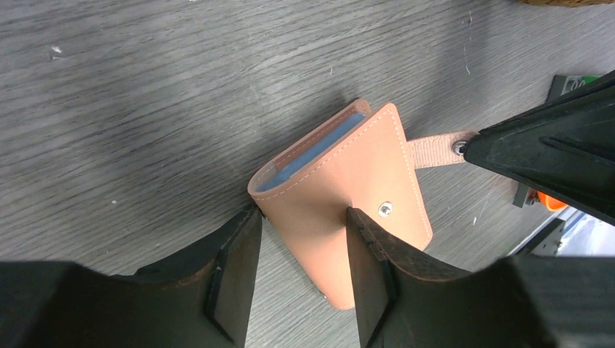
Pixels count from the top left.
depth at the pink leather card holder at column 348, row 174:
0.143 meters
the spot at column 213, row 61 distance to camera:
0.119 meters
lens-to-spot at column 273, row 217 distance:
0.141 meters
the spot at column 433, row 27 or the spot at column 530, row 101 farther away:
The spot at column 530, row 101
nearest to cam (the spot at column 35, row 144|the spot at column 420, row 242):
The spot at column 35, row 144
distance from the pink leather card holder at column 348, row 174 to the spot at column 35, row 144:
0.115 meters
